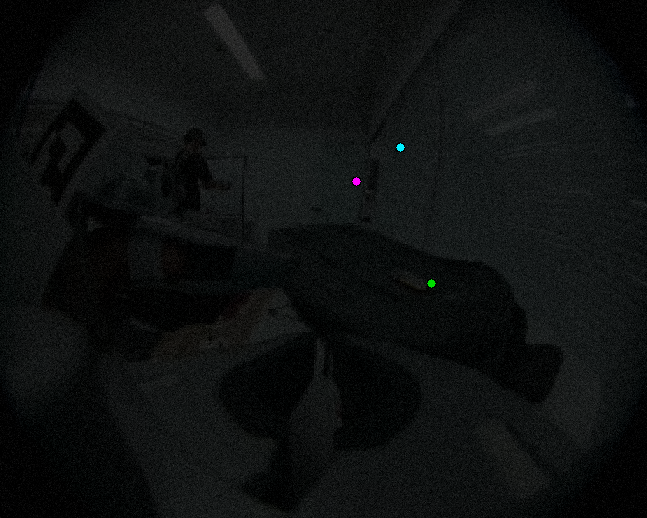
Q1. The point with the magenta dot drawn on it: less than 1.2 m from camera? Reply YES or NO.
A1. NO

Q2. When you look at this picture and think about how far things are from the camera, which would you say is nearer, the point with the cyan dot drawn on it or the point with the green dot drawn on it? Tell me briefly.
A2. The point with the green dot drawn on it, it seems.

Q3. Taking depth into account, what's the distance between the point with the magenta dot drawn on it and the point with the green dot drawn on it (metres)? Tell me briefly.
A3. ~2.75 m

